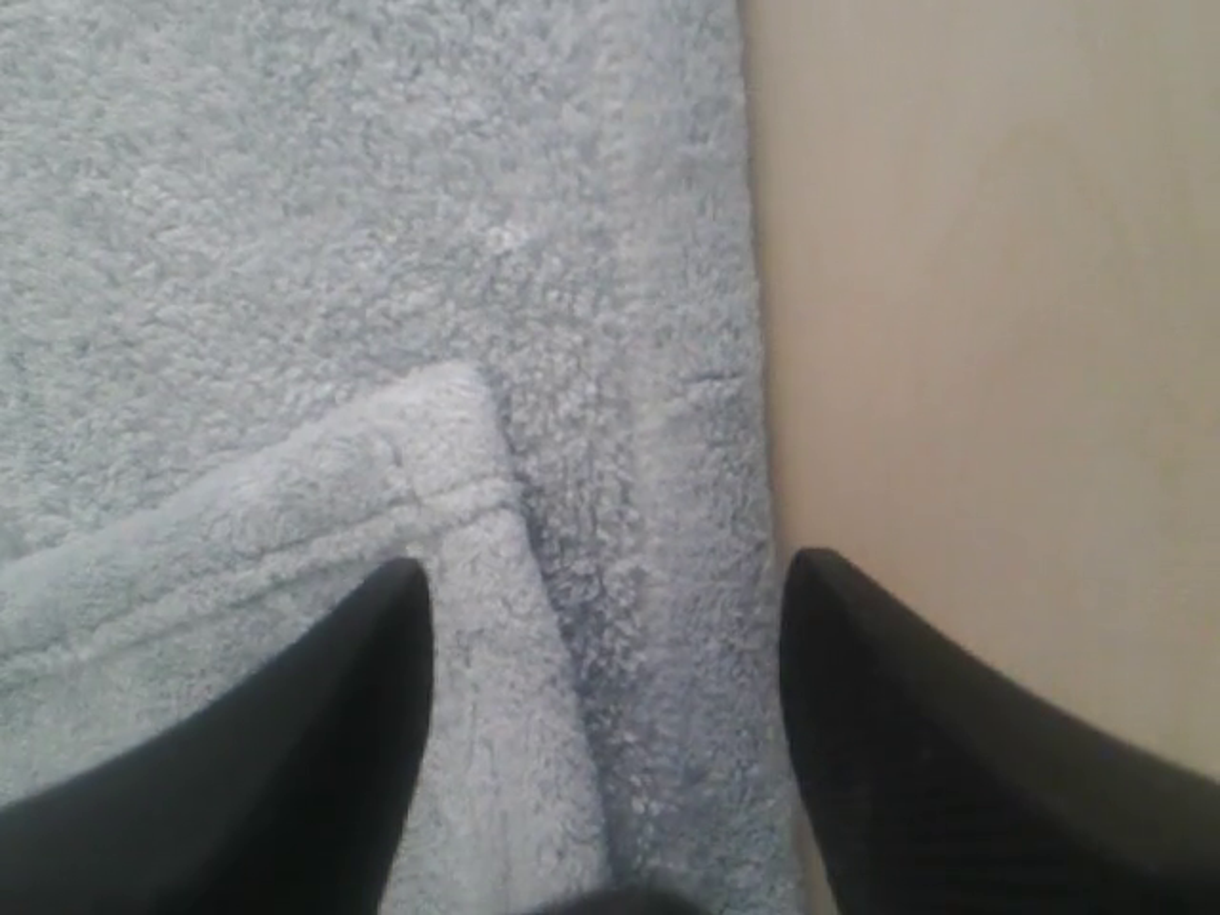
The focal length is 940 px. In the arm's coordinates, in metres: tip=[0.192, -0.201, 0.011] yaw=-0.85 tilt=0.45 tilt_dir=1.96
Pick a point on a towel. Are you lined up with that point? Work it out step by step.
Towel: at (134, 620)
Spot straight below the gripper: (675, 605)
Gap right in the image: about -0.095 m
Gap up in the image: about -0.015 m
Image right, in the arm's axes = (cos(yaw), sin(yaw)) = (cos(-0.85), sin(-0.85)) = (0.660, -0.751)
Image up, in the arm's axes = (-sin(yaw), cos(yaw)) = (0.751, 0.660)
Move = gap right * image right + gap up * image up = -0.095 * (0.660, -0.751) + (-0.015) * (0.751, 0.660) = (-0.074, 0.061) m
Goal = tip + move = (0.192, -0.201) + (-0.074, 0.061) = (0.118, -0.140) m
Distance to move = sqrt((-0.074)^2 + 0.061^2) = 0.096 m
Lined up (within 0.02 m)? 0.096 >= 0.02, so no
